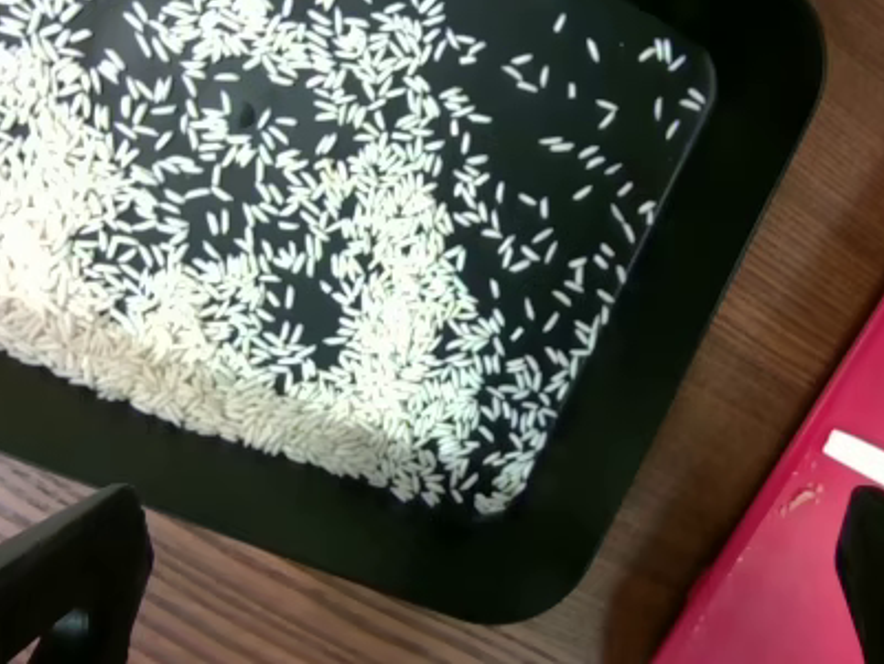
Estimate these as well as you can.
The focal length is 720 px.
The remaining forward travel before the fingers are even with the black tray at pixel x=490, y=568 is 3.0 inches.
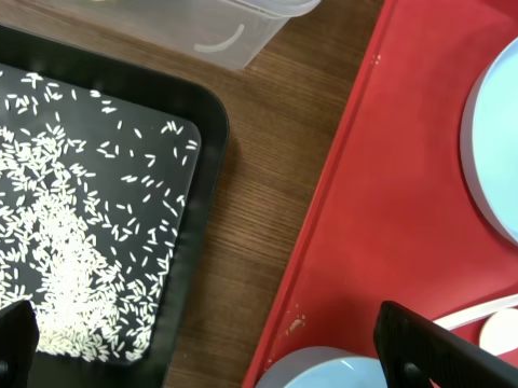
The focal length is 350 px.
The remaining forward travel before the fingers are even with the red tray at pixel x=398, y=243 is 5.6 inches.
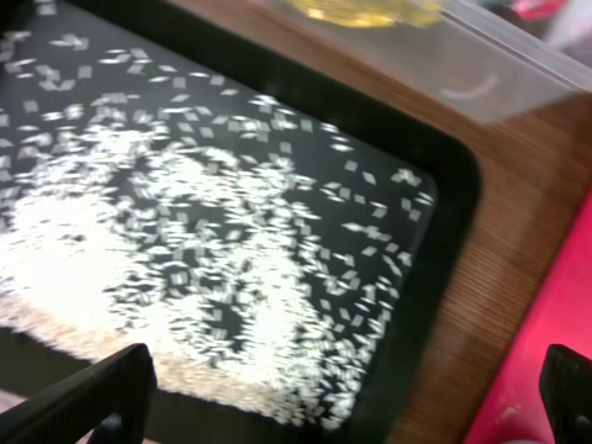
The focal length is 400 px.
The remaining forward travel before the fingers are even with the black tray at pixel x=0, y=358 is 2.6 inches.
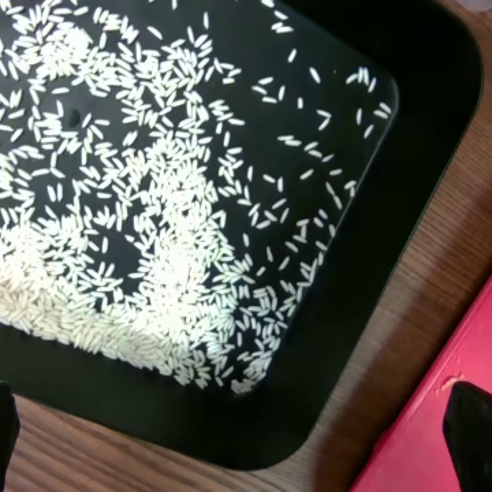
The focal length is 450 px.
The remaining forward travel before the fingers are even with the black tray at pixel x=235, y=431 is 2.5 inches.
